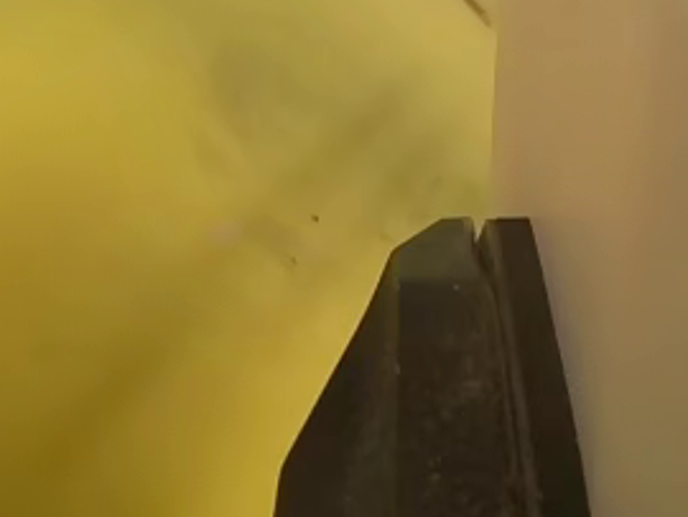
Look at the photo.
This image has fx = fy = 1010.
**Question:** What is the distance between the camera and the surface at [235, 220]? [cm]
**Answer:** 21.7 cm

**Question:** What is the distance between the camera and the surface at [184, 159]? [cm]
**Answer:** 21.7 cm

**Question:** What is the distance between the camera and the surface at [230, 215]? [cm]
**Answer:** 21.7 cm

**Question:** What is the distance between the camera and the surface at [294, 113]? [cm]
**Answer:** 25.8 cm

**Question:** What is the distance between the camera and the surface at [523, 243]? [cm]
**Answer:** 7.5 cm

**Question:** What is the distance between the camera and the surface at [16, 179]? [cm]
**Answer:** 18.1 cm

